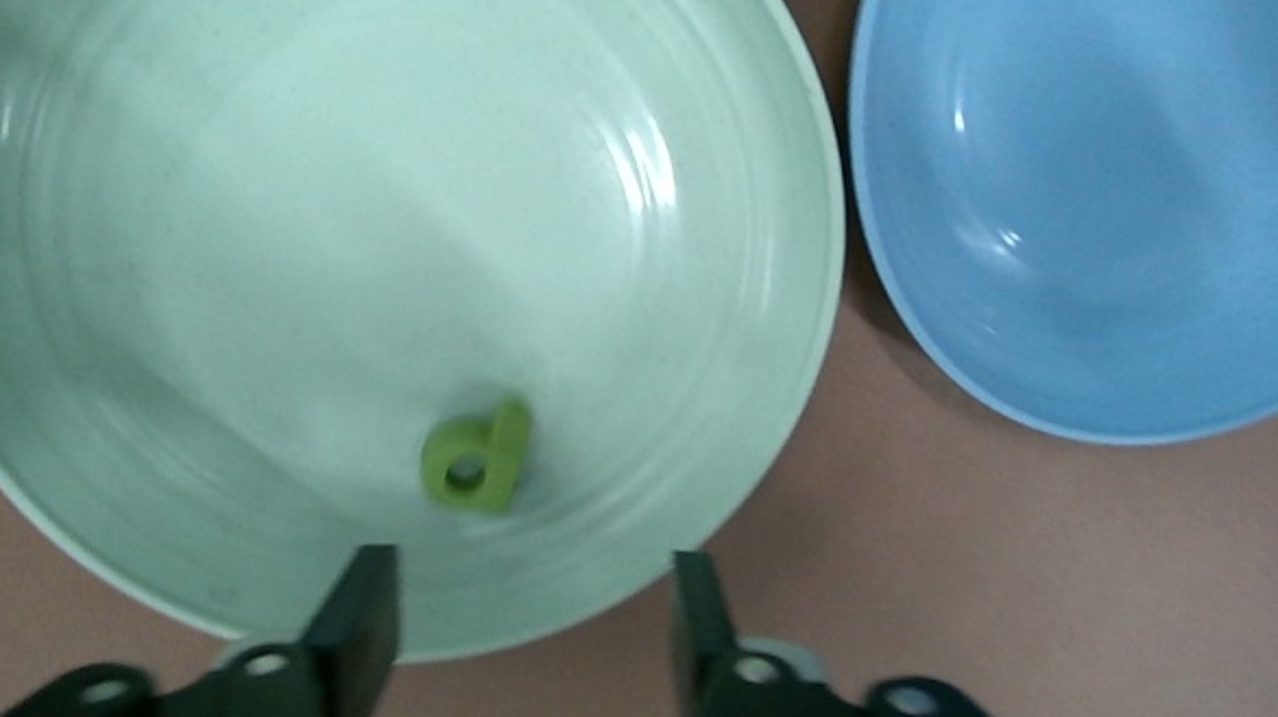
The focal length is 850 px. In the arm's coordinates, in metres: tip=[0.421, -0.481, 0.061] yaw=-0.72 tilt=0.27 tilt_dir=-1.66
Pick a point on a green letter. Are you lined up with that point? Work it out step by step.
Green letter: at (476, 460)
Going straight down, the gripper lands at: (510, 477)
Gap right in the picture ~ -0.008 m
Gap up in the picture ~ 0.003 m
Picture right, in the arm's axes = (cos(yaw), sin(yaw)) = (cos(-0.72), sin(-0.72)) = (0.752, -0.659)
Picture up, in the arm's axes = (-sin(yaw), cos(yaw)) = (0.659, 0.752)
Move = gap right * picture right + gap up * picture up = -0.008 * (0.752, -0.659) + 0.003 * (0.659, 0.752) = (-0.004, 0.008) m
Goal = tip + move = (0.421, -0.481) + (-0.004, 0.008) = (0.417, -0.473) m
Distance to move = sqrt((-0.004)**2 + 0.008**2) = 0.009 m
Lined up (within 0.02 m)? 0.009 < 0.02, so yes
